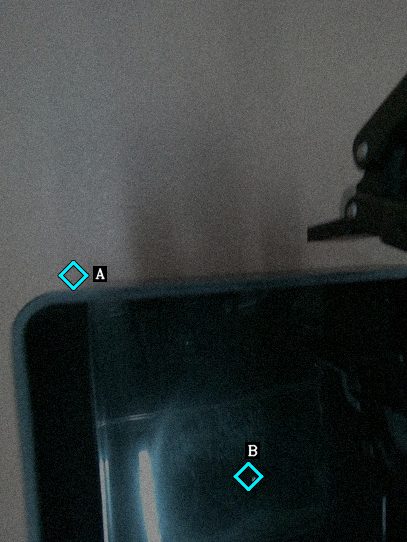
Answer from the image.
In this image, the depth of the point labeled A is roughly 8.1 in.
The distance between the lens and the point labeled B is 9.0 in.
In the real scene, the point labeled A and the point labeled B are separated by 7.2 in, point to point.
